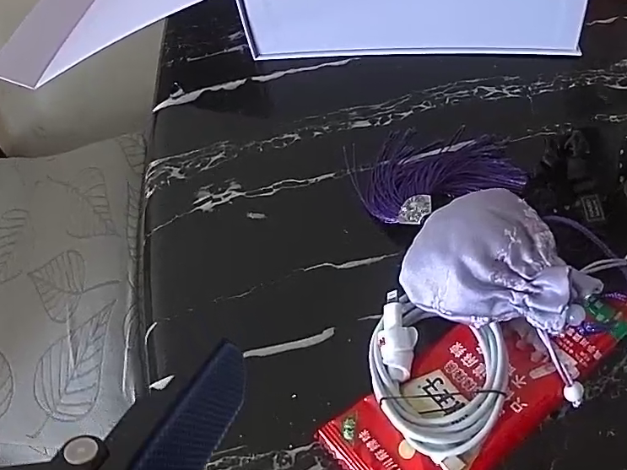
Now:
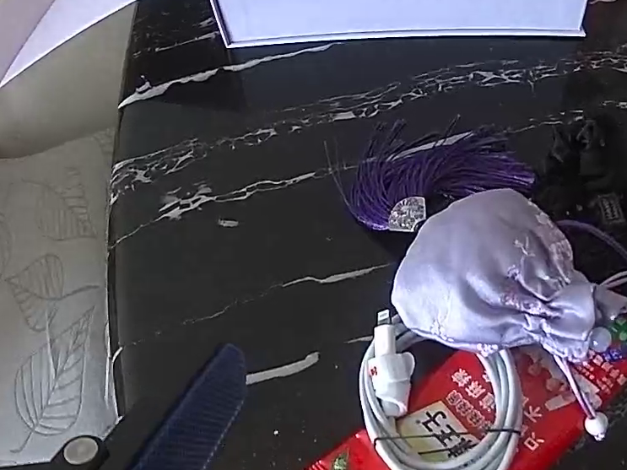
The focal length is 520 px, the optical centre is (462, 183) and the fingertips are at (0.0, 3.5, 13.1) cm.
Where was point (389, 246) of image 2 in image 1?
[399, 237]
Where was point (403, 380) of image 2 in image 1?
[407, 349]
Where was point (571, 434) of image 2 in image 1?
[552, 401]
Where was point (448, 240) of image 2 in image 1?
[448, 230]
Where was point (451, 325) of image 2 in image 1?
[449, 299]
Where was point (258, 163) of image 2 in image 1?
[283, 163]
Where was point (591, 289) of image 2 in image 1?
[568, 271]
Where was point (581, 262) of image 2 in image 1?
[563, 251]
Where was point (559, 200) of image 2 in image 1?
[549, 200]
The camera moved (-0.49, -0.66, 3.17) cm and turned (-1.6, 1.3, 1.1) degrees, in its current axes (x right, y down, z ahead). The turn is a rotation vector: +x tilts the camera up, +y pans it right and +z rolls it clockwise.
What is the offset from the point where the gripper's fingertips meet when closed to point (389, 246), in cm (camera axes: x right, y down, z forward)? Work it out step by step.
Same point in image 1: (399, 237)
Lens distortion: small
With the camera's turn undone = (399, 237) rotated by (1.6, -1.3, -1.1) degrees = (388, 224)
Shift in y = 224 - 246 = -22 px
Pixels from centre = 224 - 183 = 41 px
Depth = (focal length * move down - pixels from centre * move ahead) / shift = (520 * (-0.66) - 41 * 3.17) / (-22) = (-343.2 - 129.97) / (-22) = -473.17 / (-22) = 21.5 cm
Right of the camera = (x - centre x) * depth / focal length = (389 - 462) * 21.5 / 520 = -3.0 cm
Down from the camera = (y - centre y) * depth / focal length = (246 - 183) * 21.5 / 520 = 2.6 cm
From the fingertips = (right, down, depth) - fingertips = (-3.0, 2.6, 21.5) - (0.0, 3.5, 13.1) = (-3.0, -0.9, 8.4) cm
Between the fingers? no
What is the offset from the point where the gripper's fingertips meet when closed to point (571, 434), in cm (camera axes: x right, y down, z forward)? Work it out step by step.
Same point in image 1: (552, 401)
Lens distortion: too large to triangulate
Depth ~ 16.2 cm
Right of the camera ~ 3.8 cm
Down from the camera ~ 8.7 cm
From the fingertips = (right, down, depth) - fingertips = (3.8, 8.7, 16.2) - (0.0, 3.5, 13.1) = (3.8, 5.2, 3.1) cm
Between the fingers? no
